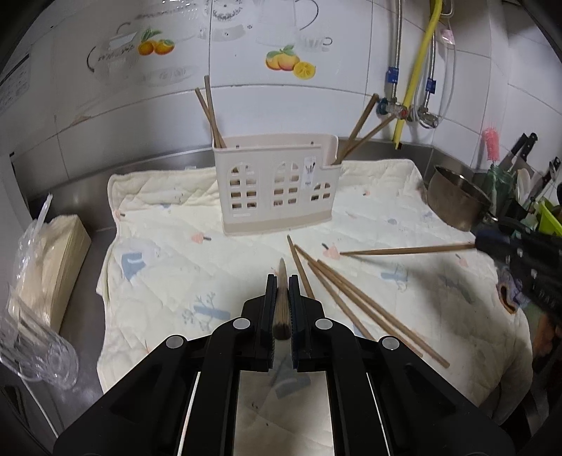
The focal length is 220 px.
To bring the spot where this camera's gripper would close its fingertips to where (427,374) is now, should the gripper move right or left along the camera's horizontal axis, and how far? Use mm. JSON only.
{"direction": "right", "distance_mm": 47}

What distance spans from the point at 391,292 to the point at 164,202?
0.394m

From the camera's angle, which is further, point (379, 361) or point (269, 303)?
point (269, 303)

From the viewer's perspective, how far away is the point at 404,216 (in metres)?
0.409

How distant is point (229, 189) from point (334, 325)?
9.89 inches

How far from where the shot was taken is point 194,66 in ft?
0.868

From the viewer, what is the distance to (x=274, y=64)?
0.307 m

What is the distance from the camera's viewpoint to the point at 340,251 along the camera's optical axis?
1.053ft

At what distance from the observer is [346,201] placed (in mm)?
438

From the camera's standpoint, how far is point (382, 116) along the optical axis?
17.40 inches

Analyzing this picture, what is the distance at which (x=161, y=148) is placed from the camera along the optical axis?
1.093ft

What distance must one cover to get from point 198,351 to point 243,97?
385mm

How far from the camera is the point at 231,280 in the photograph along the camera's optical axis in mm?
270

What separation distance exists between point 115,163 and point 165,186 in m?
0.130

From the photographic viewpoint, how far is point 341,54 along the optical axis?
12.66 inches

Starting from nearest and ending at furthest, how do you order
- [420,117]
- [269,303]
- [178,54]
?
[269,303] < [178,54] < [420,117]

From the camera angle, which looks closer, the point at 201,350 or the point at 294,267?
the point at 201,350

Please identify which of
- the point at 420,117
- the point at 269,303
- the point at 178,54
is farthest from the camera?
the point at 420,117

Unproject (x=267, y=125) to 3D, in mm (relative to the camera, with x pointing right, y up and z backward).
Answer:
(-31, 194, -381)

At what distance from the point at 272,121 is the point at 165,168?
0.215 meters

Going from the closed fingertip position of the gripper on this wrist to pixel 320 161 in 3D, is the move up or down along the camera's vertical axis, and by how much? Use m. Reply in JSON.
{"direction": "up", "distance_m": 0.128}

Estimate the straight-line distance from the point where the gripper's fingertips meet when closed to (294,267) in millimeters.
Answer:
167

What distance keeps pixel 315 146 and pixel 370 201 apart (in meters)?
0.229

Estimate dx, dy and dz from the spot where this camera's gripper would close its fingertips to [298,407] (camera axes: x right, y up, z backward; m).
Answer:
(0.015, -0.136, -0.021)

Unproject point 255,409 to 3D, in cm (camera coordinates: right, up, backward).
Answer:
(-2.6, -17.1, -14.8)

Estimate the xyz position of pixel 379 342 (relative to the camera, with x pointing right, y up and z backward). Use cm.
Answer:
(3.5, -4.2, -6.5)
